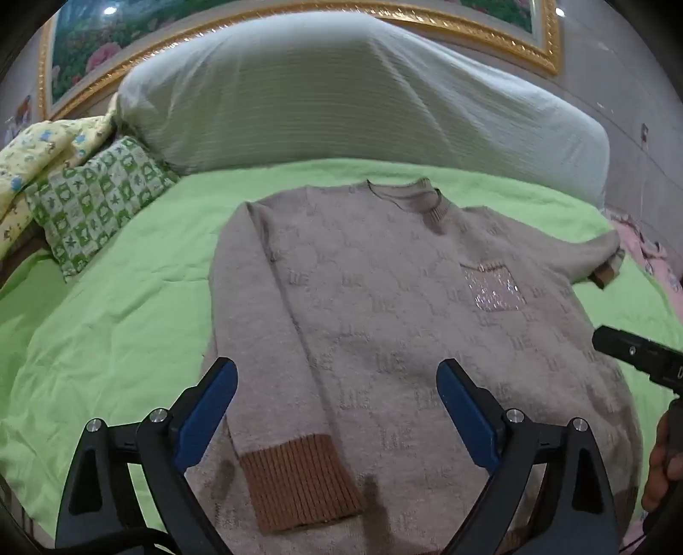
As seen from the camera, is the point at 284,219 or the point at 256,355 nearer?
the point at 256,355

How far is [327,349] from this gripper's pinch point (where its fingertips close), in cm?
11.5

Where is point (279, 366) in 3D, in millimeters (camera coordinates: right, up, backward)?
(-53, -72, -223)

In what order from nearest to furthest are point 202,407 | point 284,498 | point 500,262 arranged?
1. point 202,407
2. point 284,498
3. point 500,262

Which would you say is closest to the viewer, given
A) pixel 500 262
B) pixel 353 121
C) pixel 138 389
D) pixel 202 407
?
pixel 202 407

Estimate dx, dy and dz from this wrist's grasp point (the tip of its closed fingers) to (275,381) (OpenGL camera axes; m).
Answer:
(-0.054, -0.048, -0.080)

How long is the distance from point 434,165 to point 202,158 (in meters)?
0.553

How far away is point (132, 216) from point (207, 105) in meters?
0.312

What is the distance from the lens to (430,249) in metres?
0.370

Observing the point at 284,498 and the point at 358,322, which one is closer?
the point at 284,498

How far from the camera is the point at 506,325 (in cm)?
25.3

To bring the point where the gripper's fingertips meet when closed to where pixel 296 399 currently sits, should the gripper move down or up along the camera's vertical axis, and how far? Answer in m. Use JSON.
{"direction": "down", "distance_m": 0.058}

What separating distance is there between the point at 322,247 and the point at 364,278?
8.5cm

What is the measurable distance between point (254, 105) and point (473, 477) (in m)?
0.677

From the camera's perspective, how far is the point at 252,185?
0.486 metres

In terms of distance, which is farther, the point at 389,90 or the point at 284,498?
the point at 389,90

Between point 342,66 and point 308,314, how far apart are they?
1.455ft

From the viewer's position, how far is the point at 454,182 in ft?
1.644

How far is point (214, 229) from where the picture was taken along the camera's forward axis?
0.404 metres

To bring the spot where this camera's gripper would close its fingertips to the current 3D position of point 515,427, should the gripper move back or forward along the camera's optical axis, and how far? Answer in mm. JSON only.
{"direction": "back", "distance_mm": 71}

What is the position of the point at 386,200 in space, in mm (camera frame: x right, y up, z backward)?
(86, 154, -452)

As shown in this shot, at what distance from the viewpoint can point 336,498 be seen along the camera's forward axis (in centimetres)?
13.7

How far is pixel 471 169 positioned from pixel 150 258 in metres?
0.686

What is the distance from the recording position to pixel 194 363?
232 millimetres

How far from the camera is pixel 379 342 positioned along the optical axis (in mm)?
245

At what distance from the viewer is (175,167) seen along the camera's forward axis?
515mm

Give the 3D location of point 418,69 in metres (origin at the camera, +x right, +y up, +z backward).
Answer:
(0.162, 0.437, -0.379)
